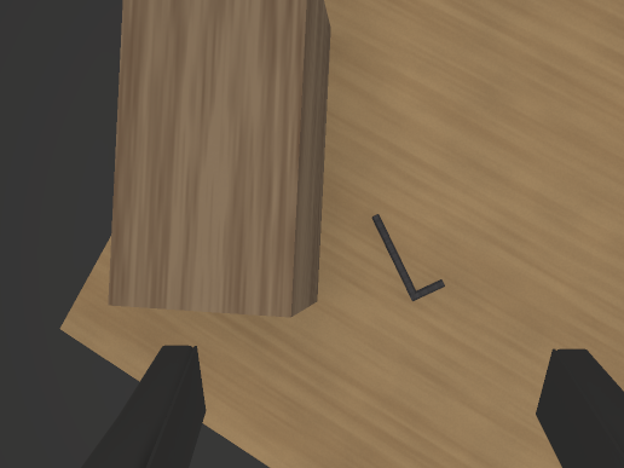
(1) Would the point at (x=359, y=404) be farther from the viewpoint than the block at pixel (x=220, y=139)?
Solution: yes
(2) Give me the direct distance from the hex key at pixel (x=400, y=265) to the block at pixel (x=220, y=139).
Solution: 87 millimetres
(3) What depth would a depth sensor at the camera report for the hex key at pixel (x=400, y=265)?
Solution: 196 millimetres
